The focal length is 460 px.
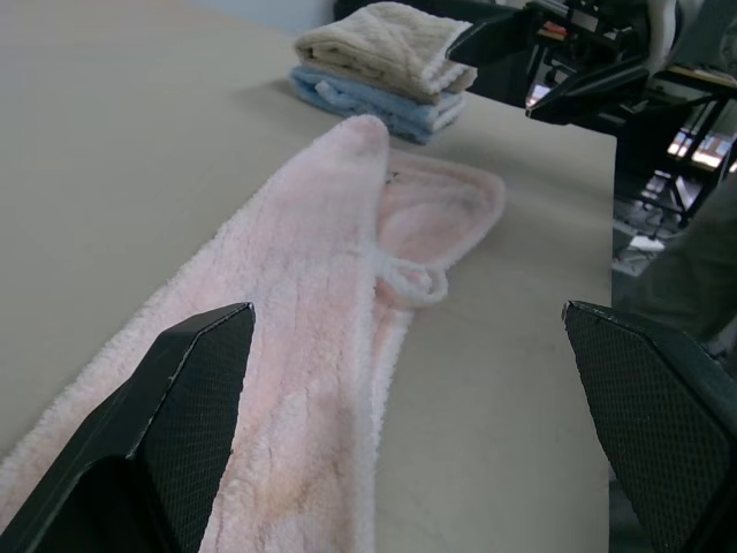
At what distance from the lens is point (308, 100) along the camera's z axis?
1.559 feet

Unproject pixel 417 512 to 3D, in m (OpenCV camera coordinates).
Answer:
(0.017, 0.078, 0.151)

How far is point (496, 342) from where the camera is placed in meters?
0.23

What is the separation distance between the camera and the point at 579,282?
28.9 centimetres

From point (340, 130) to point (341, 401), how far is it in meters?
0.28

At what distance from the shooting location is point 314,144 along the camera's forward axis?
1.222 feet

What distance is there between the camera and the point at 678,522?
0.210 feet

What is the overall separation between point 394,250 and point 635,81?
171mm

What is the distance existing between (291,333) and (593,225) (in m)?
0.28

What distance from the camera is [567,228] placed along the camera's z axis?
1.138ft

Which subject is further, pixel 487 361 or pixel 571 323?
pixel 487 361

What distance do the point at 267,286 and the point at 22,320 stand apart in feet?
0.33

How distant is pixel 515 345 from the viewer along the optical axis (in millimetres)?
228

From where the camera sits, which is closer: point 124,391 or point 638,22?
point 124,391

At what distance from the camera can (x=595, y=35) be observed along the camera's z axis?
272 mm

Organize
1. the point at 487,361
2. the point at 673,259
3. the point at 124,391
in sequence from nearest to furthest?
the point at 124,391
the point at 487,361
the point at 673,259

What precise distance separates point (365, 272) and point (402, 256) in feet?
0.14

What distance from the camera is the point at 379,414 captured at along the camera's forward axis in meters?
0.18

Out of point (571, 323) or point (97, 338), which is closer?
point (571, 323)

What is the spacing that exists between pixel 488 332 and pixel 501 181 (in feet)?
0.64

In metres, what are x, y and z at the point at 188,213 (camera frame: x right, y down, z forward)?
(-0.106, -0.039, 0.266)

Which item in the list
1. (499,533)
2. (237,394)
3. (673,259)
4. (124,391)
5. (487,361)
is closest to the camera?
(124,391)

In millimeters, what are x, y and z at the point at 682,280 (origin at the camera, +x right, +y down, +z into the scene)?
(627, 2, 894)
